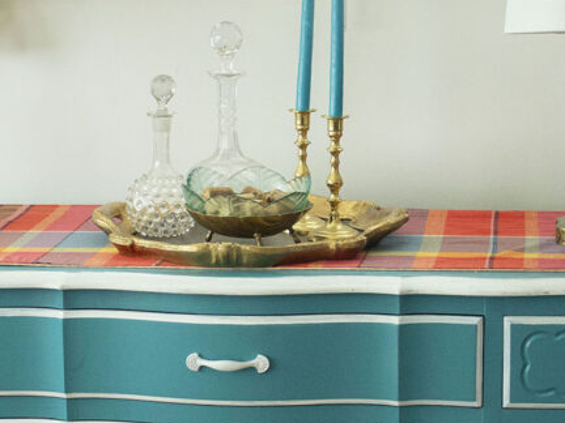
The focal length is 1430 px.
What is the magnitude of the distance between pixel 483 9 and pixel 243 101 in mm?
463

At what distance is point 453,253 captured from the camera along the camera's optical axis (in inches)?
86.5

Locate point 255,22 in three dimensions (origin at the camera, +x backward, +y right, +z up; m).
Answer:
(-2.62, -0.05, 0.34)

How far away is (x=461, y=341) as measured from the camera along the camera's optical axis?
209 cm

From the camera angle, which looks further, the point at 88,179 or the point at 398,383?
the point at 88,179

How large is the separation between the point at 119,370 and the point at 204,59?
72cm

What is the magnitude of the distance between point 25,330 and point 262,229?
39cm

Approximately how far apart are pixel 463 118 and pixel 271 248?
65 cm

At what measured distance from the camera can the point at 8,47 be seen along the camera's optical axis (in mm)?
2668

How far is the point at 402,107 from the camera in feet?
8.61

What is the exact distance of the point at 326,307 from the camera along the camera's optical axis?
208 centimetres

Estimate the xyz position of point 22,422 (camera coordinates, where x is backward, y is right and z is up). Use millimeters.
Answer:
(-2181, -398, -324)

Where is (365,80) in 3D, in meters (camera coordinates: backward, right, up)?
(-2.62, 0.15, 0.24)

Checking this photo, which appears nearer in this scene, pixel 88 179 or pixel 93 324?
pixel 93 324

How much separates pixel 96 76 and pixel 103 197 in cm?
23

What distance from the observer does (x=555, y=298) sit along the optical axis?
2066mm

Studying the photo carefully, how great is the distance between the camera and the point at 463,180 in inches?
104

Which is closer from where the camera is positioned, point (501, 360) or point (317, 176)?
point (501, 360)

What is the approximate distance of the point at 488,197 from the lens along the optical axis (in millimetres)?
2644

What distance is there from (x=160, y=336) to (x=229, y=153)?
33 centimetres

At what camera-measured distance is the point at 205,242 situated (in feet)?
7.22
